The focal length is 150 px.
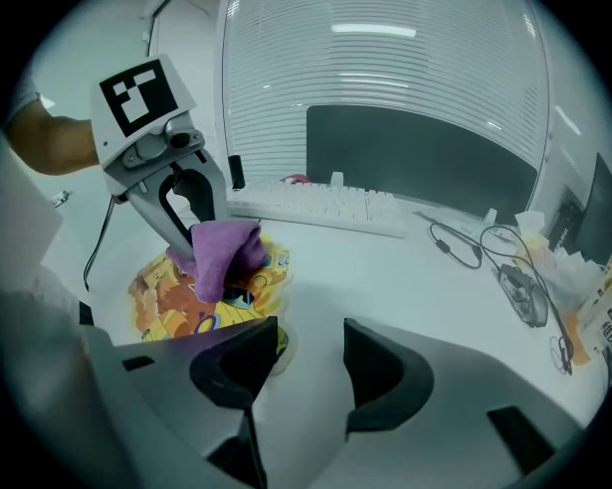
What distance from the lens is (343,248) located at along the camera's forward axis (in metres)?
0.204

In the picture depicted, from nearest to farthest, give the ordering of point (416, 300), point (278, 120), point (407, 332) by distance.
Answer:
point (407, 332), point (416, 300), point (278, 120)

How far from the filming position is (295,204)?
0.278 meters

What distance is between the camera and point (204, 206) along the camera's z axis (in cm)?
15.3

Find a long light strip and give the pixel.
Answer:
(375, 31)

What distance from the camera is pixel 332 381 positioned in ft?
0.260

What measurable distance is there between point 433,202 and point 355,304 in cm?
45.8

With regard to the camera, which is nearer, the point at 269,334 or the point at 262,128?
the point at 269,334

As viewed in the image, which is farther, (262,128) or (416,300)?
(262,128)

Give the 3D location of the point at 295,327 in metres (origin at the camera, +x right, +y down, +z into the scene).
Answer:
(-0.009, 0.069, 0.115)

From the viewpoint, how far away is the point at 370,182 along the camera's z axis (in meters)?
0.417

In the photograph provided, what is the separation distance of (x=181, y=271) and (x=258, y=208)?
0.173 metres

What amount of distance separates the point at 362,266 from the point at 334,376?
4.82 inches

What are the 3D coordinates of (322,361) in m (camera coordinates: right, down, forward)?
(0.012, 0.084, 0.091)

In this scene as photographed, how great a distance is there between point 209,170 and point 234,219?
0.163 metres

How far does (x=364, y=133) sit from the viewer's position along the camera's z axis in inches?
13.62

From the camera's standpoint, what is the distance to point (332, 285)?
0.498 ft

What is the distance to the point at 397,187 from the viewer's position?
0.393 metres
